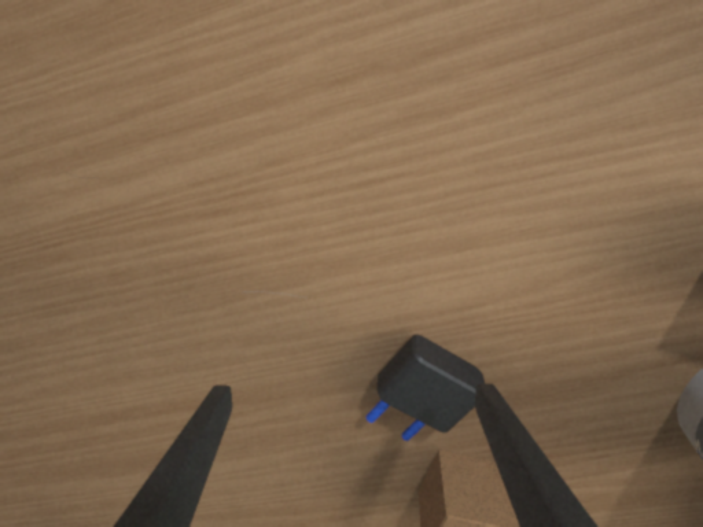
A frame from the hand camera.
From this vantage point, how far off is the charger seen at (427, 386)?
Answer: The charger seen at (427, 386) sits about 0.201 m away.
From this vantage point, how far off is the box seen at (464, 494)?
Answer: The box seen at (464, 494) sits about 0.223 m away.
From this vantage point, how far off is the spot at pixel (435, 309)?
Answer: The spot at pixel (435, 309) sits about 0.205 m away.
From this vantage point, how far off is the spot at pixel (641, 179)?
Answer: The spot at pixel (641, 179) sits about 0.174 m away.
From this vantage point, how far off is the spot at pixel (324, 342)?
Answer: The spot at pixel (324, 342) sits about 0.216 m away.
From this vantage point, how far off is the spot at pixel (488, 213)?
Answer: The spot at pixel (488, 213) sits about 0.183 m away.
